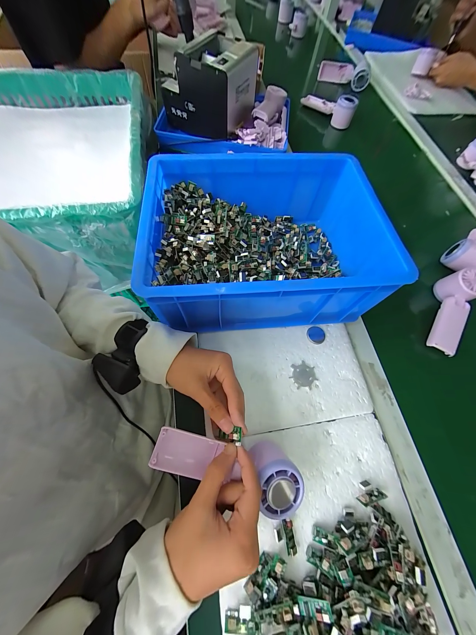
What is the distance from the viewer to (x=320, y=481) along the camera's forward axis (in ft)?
0.913

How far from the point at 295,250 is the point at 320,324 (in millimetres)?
142

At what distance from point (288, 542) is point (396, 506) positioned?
0.487ft

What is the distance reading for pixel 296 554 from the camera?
0.817 feet

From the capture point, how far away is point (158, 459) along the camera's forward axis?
0.234 metres

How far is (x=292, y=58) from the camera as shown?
0.893 m

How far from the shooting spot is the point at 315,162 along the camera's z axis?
1.158ft

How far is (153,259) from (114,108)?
563mm

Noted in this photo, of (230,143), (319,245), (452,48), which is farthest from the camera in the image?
(452,48)

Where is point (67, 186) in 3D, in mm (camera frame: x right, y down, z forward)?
(-512, -395, 639)

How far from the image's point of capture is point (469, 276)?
1.217ft

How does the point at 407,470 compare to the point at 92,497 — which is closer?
the point at 92,497

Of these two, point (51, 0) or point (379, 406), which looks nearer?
point (379, 406)

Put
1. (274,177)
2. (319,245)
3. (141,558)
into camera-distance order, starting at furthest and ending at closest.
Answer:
(319,245)
(274,177)
(141,558)

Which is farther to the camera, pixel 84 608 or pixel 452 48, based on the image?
pixel 452 48

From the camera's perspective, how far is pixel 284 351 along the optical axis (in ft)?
1.119

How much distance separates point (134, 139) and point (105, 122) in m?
0.197

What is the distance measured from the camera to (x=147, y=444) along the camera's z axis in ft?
1.215

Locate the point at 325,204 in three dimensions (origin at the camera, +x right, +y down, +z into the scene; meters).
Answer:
(0.173, -0.223, 0.419)

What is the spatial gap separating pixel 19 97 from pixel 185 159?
1.802ft

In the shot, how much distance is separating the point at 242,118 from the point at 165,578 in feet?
2.508

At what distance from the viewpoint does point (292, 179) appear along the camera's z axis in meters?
0.377

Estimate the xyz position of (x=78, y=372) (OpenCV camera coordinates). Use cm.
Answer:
(-18.8, 6.4, 24.9)
